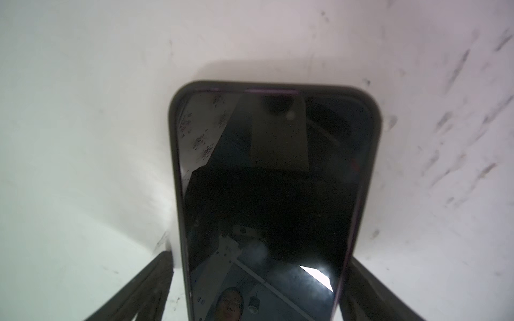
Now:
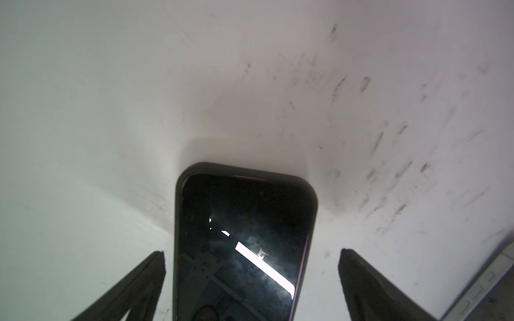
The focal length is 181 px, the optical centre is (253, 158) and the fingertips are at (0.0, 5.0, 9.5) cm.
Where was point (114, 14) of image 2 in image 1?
out of view
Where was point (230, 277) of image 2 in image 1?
[253, 262]
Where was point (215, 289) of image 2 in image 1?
[239, 271]
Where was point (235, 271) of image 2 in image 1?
[259, 258]
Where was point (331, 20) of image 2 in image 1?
out of view
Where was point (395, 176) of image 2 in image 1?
[482, 121]
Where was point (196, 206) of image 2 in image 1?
[203, 181]
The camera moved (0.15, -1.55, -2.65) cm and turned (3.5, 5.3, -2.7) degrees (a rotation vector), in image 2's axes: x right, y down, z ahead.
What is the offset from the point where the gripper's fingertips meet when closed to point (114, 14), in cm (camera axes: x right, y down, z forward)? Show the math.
Same point in image 1: out of view, so can't triangulate
Depth ≈ 8.1 cm
Right of the camera ≈ -6.3 cm
Down from the camera ≈ -6.1 cm
Offset = (right, down, depth) - fingertips = (-6.3, -6.1, 8.1) - (0.0, 5.0, 9.5) = (-6.3, -11.1, -1.4) cm
Between the fingers? no
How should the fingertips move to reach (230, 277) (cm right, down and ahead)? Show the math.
Same point in image 1: (253, 262)
Lens distortion: small
Without the rotation = (253, 262) rotated by (-3.5, -5.3, 2.7) degrees = (230, 277)
Shift in x = 230 - 230 = 0 px, too small to triangulate
Depth ≈ 10.8 cm
Right of the camera ≈ -1.4 cm
Down from the camera ≈ 6.7 cm
Offset = (right, down, depth) - fingertips = (-1.4, 6.7, 10.8) - (0.0, 5.0, 9.5) = (-1.4, 1.7, 1.3) cm
Between the fingers? no
